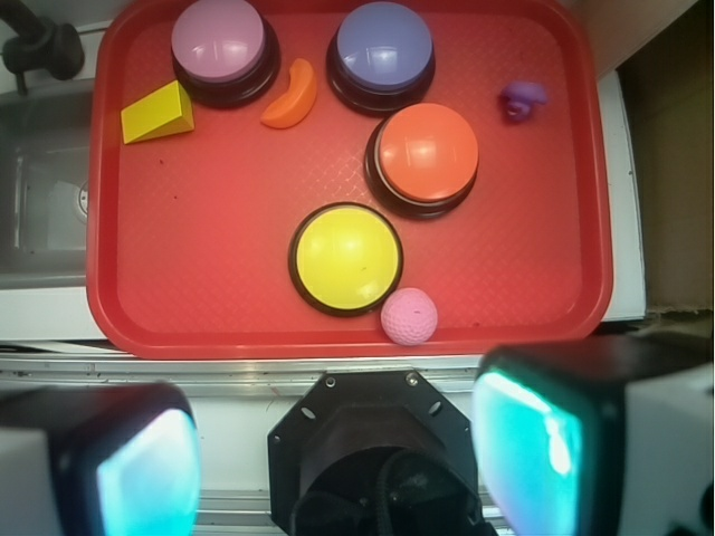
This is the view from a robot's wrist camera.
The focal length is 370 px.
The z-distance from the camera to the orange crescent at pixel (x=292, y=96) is 27.7 cm.
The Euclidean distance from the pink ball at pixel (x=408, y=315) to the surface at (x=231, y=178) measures 17.2 cm.
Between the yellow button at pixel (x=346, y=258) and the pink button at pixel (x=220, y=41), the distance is 18.1 cm.
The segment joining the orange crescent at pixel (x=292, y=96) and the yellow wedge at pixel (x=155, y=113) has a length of 10.4 cm.
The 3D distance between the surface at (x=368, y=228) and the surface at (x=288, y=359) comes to 11.5 cm.
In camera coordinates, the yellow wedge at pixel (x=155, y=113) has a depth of 27.2 cm.
